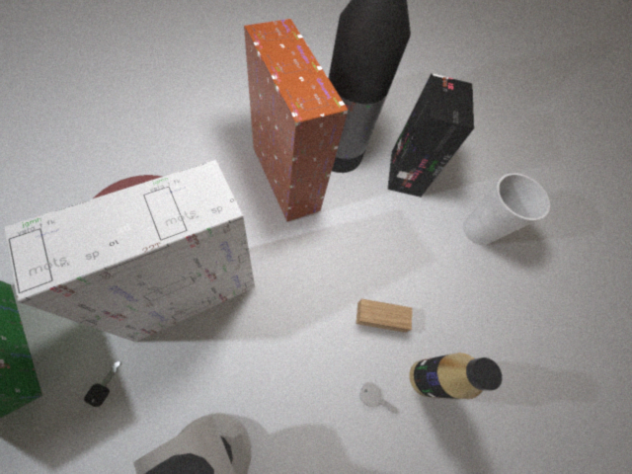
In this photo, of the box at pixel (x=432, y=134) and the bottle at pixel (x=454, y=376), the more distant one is the box.
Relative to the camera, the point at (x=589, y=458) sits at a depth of 42.5 centimetres.
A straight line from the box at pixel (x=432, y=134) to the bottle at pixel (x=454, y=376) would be 30.7 centimetres long.
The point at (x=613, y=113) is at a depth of 74.4 centimetres.
